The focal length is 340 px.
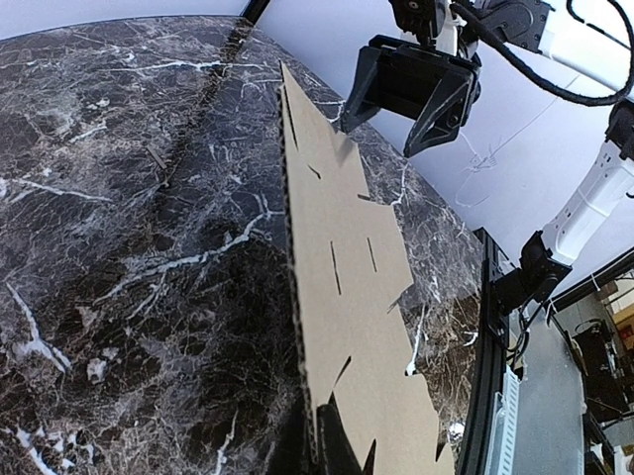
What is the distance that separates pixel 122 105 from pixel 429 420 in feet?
1.49

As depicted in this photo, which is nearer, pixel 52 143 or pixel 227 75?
pixel 52 143

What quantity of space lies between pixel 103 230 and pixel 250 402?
0.17 metres

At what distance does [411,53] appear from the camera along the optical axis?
0.24m

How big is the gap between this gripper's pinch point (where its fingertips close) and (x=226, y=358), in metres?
0.15

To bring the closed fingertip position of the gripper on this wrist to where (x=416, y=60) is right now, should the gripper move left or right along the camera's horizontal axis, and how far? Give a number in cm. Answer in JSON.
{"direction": "right", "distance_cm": 8.5}

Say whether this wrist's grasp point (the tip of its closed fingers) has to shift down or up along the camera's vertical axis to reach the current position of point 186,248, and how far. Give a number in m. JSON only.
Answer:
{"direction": "up", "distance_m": 0.046}

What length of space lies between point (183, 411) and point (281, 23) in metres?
0.75

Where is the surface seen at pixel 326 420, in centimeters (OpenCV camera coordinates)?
(0.4, 4.6, 7.8)

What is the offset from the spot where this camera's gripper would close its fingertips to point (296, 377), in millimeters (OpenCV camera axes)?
(-12, 56, 162)

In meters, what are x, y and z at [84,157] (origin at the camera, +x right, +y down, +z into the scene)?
(-0.192, -0.069, 0.242)

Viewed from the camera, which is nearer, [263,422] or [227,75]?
[263,422]

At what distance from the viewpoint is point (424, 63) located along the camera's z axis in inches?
9.37

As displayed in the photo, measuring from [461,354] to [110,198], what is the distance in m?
0.43

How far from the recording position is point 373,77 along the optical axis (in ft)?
0.86

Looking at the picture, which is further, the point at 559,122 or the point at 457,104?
the point at 559,122

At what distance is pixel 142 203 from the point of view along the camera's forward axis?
0.26m

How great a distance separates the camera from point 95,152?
0.25 m

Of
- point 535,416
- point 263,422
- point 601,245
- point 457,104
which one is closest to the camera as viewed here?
point 263,422

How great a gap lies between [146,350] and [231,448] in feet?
0.28

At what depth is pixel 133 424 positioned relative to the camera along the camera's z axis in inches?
6.59

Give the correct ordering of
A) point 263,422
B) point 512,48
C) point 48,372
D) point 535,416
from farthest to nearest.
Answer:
point 512,48
point 535,416
point 263,422
point 48,372

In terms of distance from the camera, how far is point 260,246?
30.7 centimetres

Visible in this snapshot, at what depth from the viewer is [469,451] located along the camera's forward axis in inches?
12.14

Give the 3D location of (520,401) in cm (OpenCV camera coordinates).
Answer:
(33.3, 25.5, 42.1)

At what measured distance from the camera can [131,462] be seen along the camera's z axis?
6.01 inches

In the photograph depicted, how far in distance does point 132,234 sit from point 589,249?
859 mm
